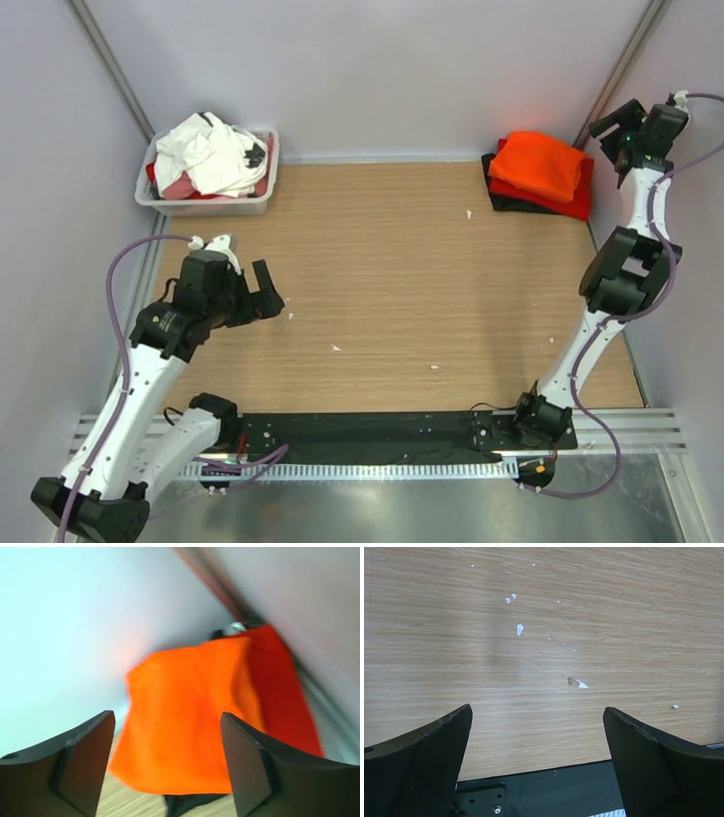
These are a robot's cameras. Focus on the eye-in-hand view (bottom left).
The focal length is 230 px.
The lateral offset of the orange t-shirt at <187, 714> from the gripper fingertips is 2.5 cm right.
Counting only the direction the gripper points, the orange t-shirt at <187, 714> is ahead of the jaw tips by 9.0 cm.
